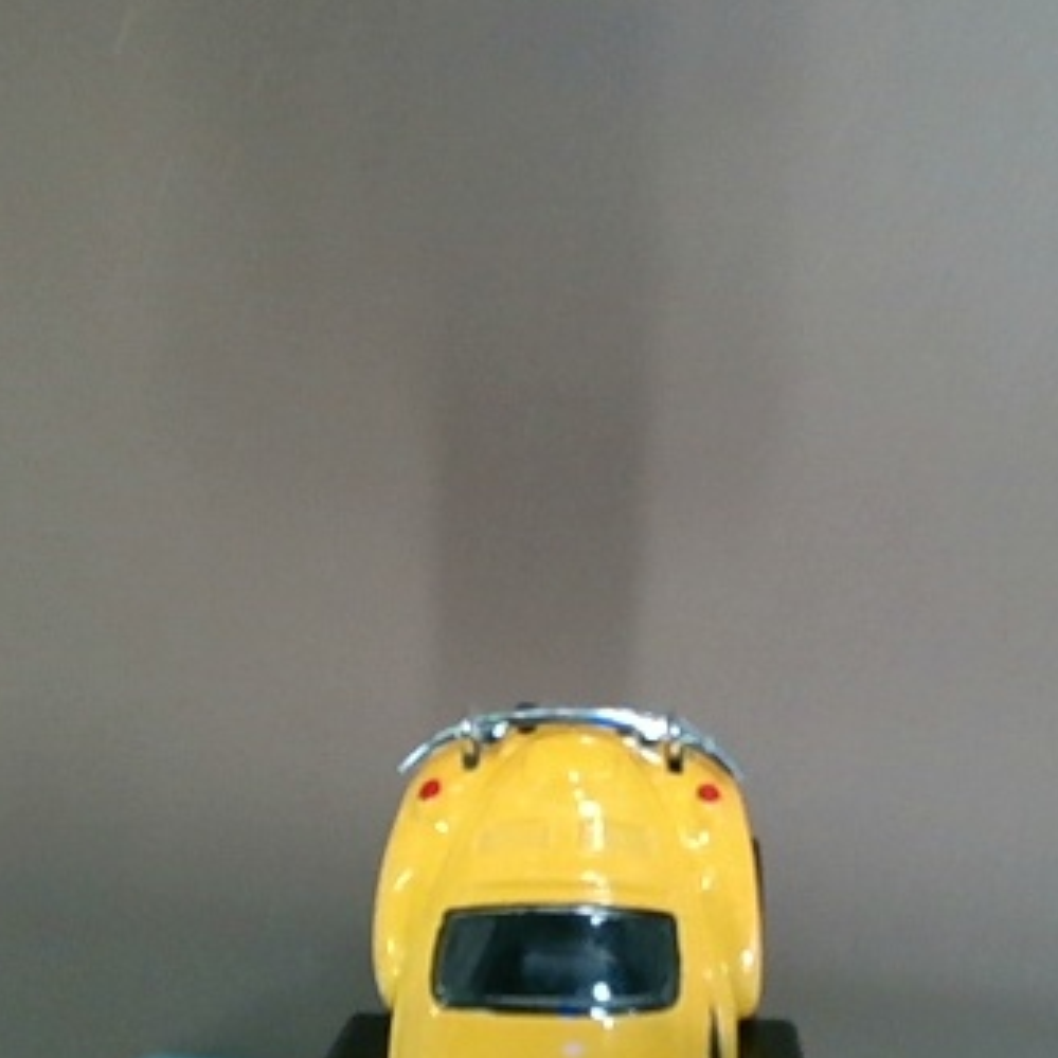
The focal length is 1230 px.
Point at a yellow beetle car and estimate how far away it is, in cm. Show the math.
Pixel: (570, 900)
Endpoints: (392, 1054), (735, 1054)
Apparent size = 735 − 392 = 343 px
Physical size ≈ 3.8 cm
Distance = focal length × physical size / apparent size = 1230 × 3.8 / 343 = 13.6 cm
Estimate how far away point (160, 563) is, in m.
0.31
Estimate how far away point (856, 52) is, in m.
0.28
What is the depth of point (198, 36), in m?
0.30
